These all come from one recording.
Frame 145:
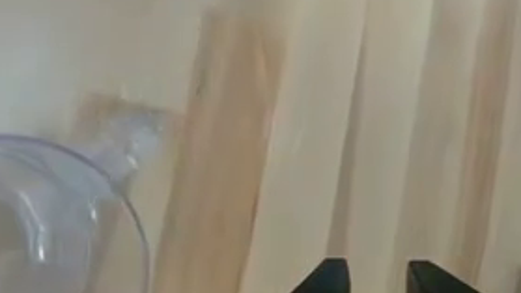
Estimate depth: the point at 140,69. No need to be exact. about 25 cm
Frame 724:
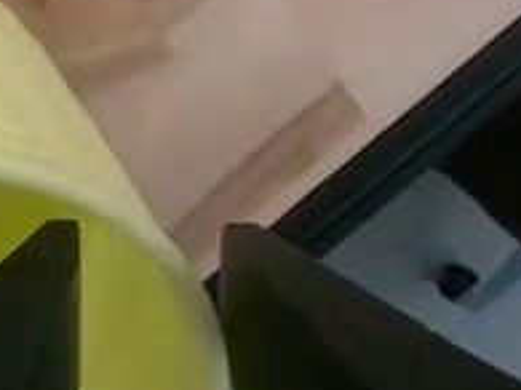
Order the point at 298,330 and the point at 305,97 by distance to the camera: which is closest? the point at 298,330
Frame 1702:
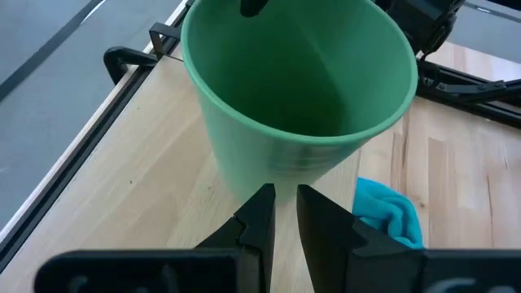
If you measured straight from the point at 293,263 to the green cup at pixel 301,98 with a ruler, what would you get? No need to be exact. about 11 cm
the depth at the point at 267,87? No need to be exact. about 16 cm
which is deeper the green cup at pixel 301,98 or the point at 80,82 the point at 80,82
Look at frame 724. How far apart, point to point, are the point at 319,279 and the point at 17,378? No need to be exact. about 4 cm
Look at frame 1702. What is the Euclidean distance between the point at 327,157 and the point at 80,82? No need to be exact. about 165 cm
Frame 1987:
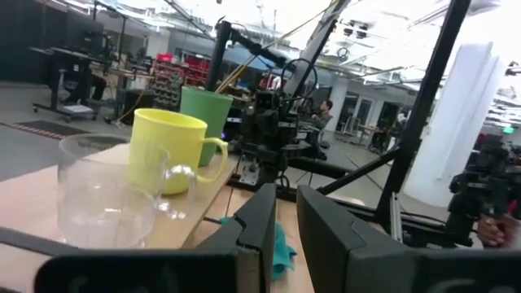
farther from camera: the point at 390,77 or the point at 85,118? the point at 390,77
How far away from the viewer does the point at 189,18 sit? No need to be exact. about 488 cm
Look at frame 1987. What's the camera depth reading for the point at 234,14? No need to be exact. about 494 cm
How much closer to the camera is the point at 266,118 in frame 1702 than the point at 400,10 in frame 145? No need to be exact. 15 cm
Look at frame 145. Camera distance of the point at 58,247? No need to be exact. about 23 cm
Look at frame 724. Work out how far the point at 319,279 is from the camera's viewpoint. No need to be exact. about 9 cm
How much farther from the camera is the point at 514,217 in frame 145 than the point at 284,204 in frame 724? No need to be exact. 15 cm
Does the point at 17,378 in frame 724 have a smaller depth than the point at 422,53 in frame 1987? yep
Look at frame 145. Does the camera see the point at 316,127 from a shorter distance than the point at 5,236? nope
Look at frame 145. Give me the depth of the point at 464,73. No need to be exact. about 35 cm
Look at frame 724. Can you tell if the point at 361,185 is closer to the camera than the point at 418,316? yep
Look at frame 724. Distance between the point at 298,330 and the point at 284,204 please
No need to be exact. about 15 cm
